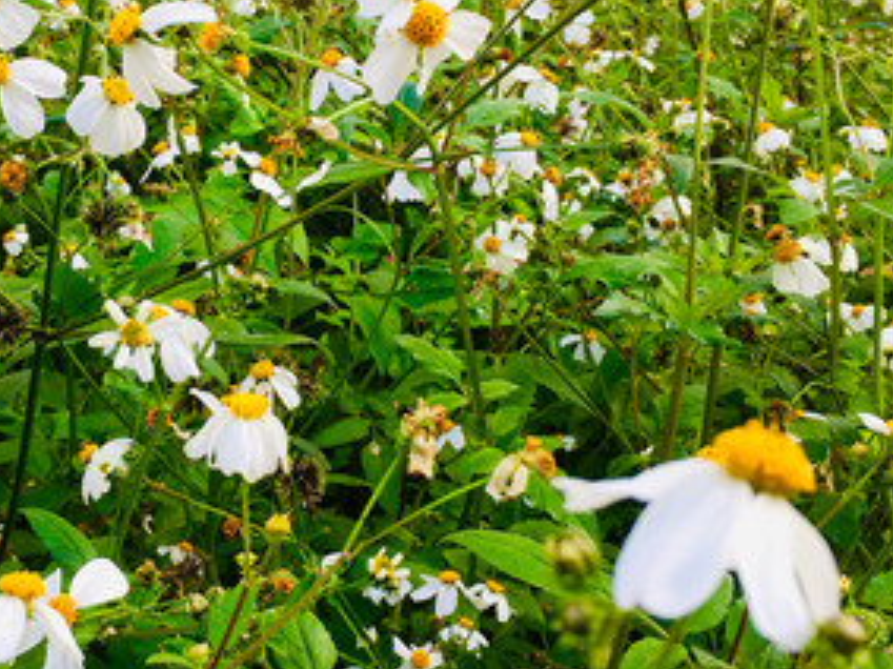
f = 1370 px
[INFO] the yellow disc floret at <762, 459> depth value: 0.14 m.
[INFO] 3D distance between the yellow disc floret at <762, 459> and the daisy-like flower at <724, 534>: 0.01 m.
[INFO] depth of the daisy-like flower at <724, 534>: 0.13 m.
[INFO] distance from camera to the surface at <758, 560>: 0.13 m.
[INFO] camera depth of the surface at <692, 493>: 0.14 m.
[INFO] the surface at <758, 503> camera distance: 0.14 m.
